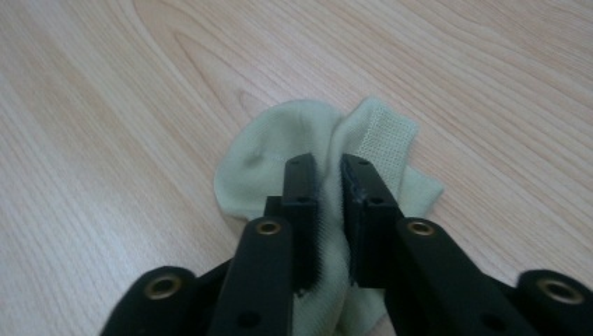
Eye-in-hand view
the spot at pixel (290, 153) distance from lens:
4.1 inches
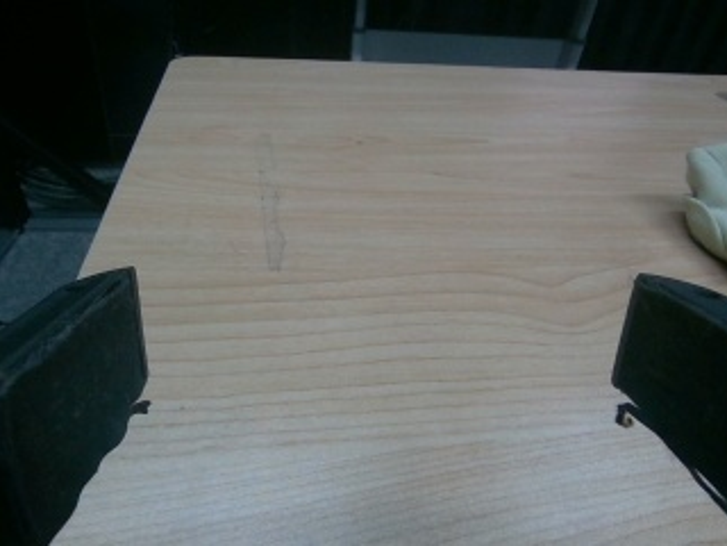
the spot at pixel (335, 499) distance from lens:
5.3 inches
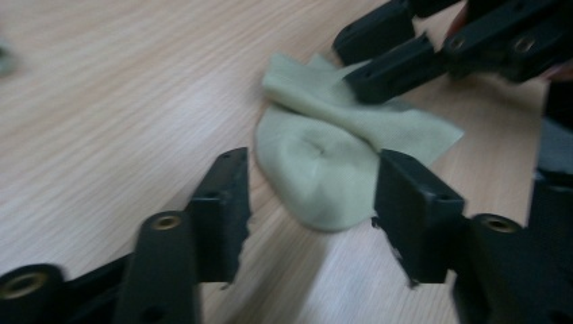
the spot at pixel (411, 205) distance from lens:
3.0 inches
